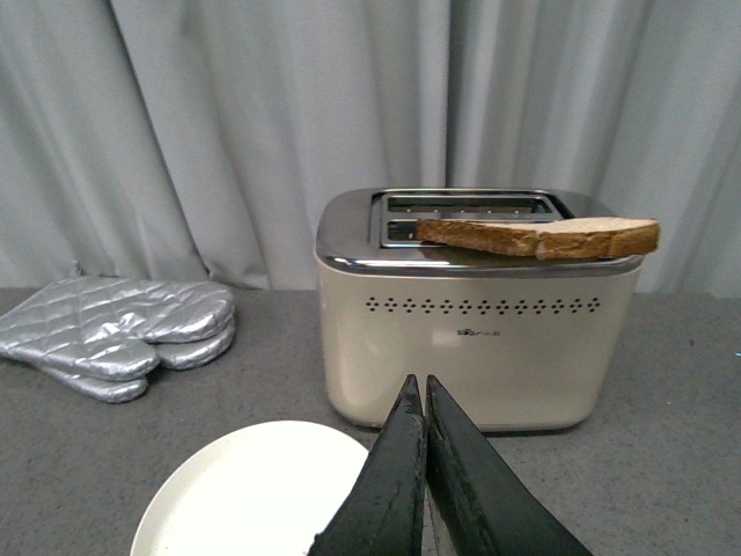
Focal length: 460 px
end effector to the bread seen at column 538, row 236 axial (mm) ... 152
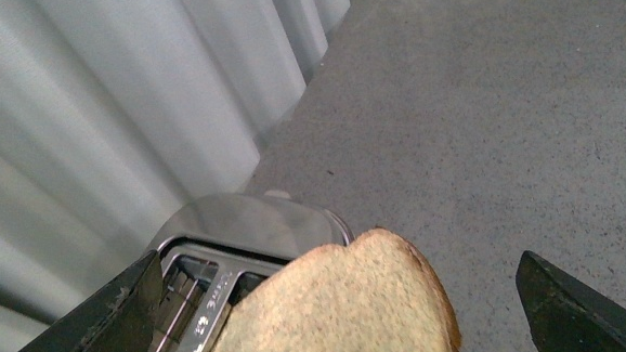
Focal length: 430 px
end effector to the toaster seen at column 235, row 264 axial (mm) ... 128
